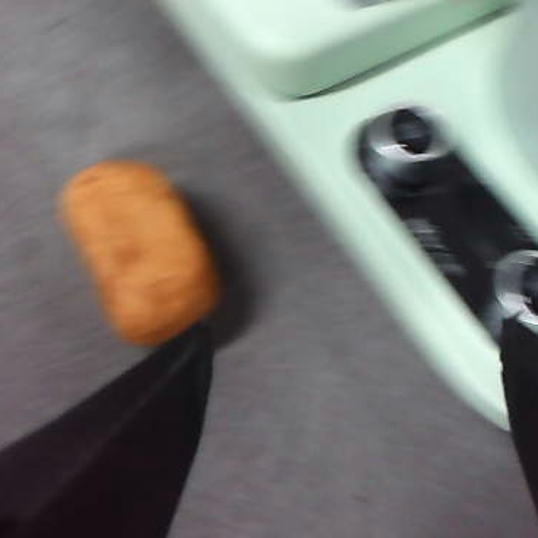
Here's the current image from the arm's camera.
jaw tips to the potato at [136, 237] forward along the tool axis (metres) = 0.152
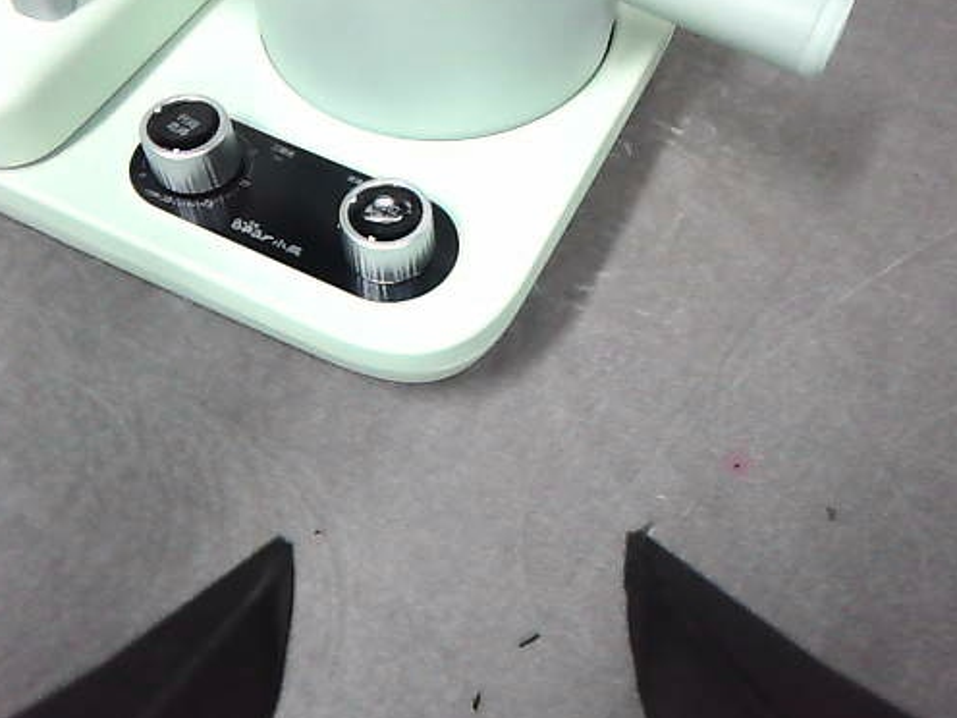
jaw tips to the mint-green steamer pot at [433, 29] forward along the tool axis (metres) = 0.218
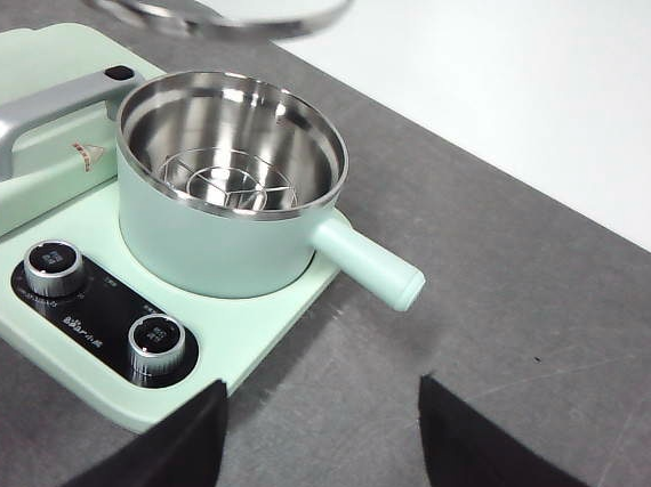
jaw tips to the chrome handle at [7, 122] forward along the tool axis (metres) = 0.234
